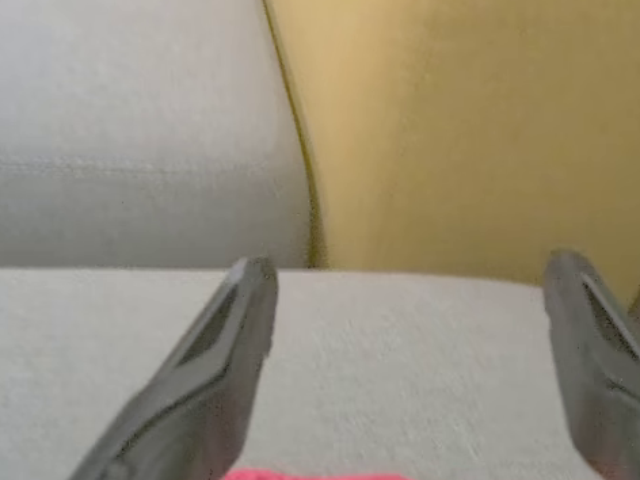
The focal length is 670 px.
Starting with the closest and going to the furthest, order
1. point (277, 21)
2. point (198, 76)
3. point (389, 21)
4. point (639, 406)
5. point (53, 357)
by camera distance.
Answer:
point (639, 406)
point (53, 357)
point (389, 21)
point (198, 76)
point (277, 21)

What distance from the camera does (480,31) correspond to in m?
0.417

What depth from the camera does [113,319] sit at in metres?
0.325

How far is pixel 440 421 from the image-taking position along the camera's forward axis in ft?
0.992

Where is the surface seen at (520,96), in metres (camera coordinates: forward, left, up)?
(0.446, -0.137, 0.099)

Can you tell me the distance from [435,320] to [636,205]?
0.859 feet

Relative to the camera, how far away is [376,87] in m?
0.481

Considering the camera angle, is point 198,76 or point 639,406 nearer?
point 639,406

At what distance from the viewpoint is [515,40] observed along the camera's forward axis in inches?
16.54

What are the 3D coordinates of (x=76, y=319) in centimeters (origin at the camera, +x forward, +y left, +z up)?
(32.2, 11.0, -3.6)

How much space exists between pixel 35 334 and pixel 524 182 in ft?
1.123

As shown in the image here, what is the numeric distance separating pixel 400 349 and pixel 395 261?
197 millimetres

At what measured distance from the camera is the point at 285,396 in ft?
0.980

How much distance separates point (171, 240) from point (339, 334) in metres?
0.221

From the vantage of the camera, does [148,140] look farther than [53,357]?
Yes

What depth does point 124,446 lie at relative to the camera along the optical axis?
76mm

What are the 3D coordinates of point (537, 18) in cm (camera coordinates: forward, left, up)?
(41.3, -13.9, 14.3)

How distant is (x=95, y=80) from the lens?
21.45 inches

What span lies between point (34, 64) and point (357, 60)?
25.2 cm

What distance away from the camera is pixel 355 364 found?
32.4 centimetres

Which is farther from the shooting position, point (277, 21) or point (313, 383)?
point (277, 21)

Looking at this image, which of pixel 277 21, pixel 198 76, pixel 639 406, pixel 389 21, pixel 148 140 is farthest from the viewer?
pixel 277 21

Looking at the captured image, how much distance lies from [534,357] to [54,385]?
0.765 ft
